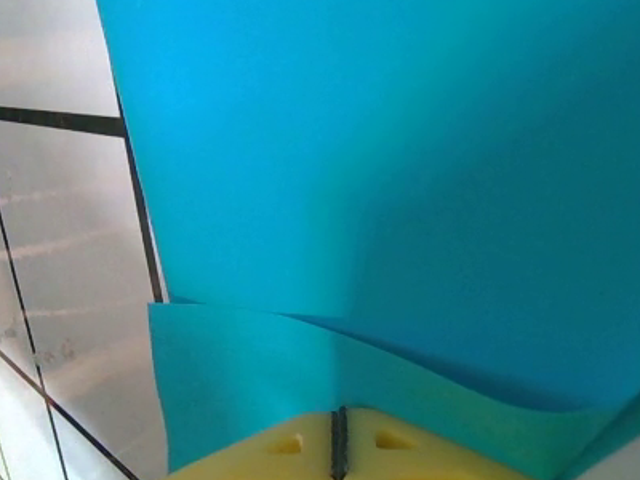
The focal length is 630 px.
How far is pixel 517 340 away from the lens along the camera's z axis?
2.73 inches

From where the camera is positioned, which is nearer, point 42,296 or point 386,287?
point 386,287

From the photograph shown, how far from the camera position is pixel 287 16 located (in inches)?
3.13

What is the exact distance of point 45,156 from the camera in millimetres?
157

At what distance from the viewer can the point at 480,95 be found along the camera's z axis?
63mm

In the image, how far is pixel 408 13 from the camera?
2.61 inches

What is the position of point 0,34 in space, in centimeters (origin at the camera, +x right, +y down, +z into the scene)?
(-8.0, -5.1, 15.6)

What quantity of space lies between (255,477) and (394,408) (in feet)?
0.076

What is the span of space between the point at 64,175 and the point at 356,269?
95 millimetres

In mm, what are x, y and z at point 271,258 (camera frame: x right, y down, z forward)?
(-8, 3, 98)

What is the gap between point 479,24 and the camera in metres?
0.061

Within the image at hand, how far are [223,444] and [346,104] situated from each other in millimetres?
78

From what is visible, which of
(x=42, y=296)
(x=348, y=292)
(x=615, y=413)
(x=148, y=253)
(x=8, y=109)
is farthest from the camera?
(x=42, y=296)

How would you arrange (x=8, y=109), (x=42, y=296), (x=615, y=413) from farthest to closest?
(x=42, y=296)
(x=8, y=109)
(x=615, y=413)

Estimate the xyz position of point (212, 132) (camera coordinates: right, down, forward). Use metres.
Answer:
(-0.017, -0.017, 0.099)

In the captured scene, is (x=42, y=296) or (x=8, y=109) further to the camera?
(x=42, y=296)

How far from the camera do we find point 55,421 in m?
0.225

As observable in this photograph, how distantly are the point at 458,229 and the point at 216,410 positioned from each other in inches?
2.87

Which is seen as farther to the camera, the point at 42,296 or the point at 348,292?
the point at 42,296

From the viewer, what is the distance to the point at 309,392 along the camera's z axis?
100 mm

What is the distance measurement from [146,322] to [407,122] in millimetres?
91

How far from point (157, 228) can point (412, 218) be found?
0.203 ft

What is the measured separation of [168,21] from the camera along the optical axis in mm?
98
